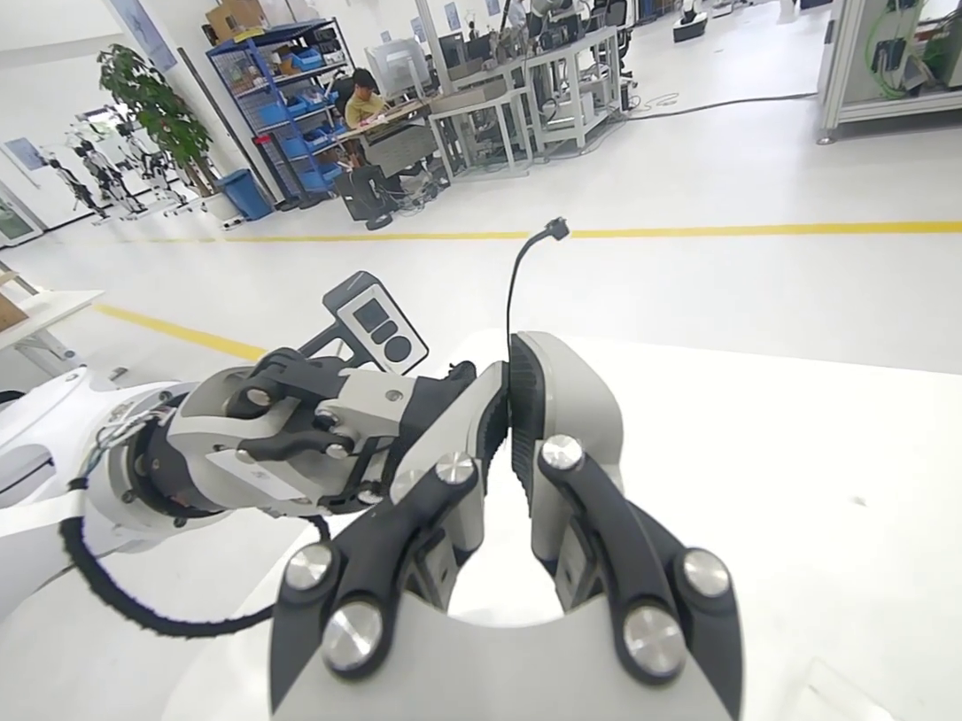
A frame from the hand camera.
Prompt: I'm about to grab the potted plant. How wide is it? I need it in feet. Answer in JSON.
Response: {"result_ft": 1.7}

